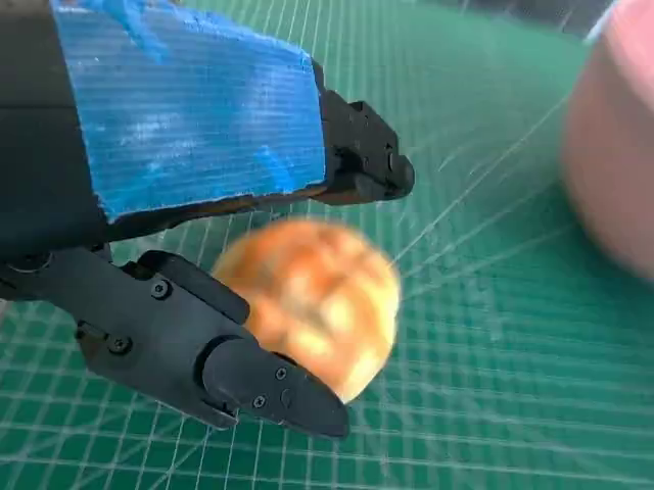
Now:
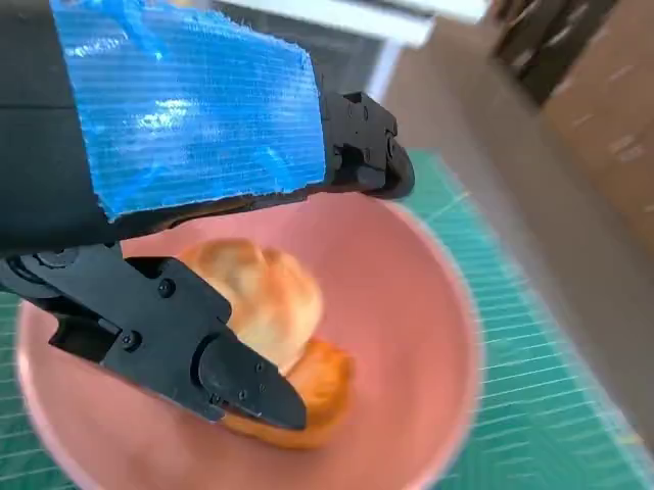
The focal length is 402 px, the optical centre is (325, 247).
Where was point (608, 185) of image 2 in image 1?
out of view
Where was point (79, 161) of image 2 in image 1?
on the gripper
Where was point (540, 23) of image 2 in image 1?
out of view
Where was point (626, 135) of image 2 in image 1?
out of view
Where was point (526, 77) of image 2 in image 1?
out of view
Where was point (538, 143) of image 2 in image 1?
out of view
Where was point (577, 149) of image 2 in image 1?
out of view
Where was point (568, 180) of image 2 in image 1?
out of view
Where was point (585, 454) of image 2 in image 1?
out of view
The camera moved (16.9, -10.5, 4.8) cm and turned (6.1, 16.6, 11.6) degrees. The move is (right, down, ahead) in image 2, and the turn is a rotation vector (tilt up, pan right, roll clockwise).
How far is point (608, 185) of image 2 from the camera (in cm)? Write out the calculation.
In image 1: out of view, so can't triangulate
Estimated depth ≈ 189.5 cm
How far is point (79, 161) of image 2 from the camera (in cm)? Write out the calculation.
In image 1: it moves with the camera, so can't triangulate
Estimated depth ≈ 5.3 cm
